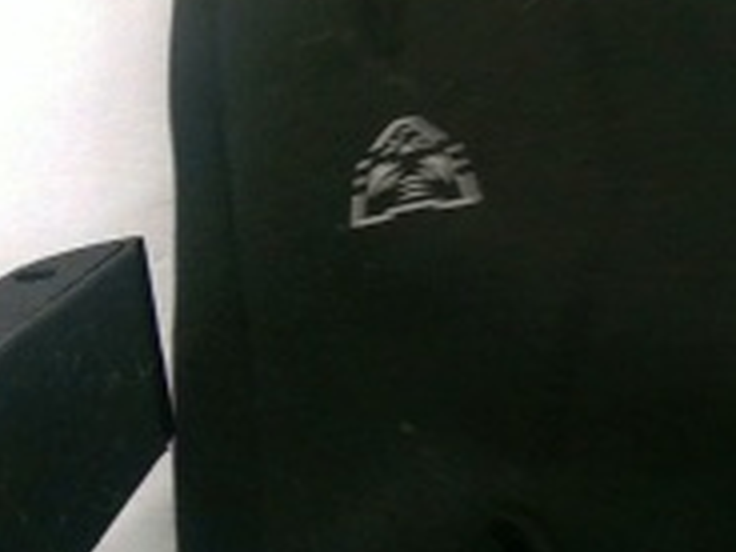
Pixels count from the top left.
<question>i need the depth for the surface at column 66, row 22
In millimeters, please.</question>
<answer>around 157mm</answer>
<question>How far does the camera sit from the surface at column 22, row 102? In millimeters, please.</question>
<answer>around 152mm</answer>
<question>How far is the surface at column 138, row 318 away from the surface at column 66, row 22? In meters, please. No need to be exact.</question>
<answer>around 0.10m</answer>
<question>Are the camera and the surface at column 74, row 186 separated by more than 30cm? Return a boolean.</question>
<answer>false</answer>
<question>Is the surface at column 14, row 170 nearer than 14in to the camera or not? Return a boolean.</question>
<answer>true</answer>
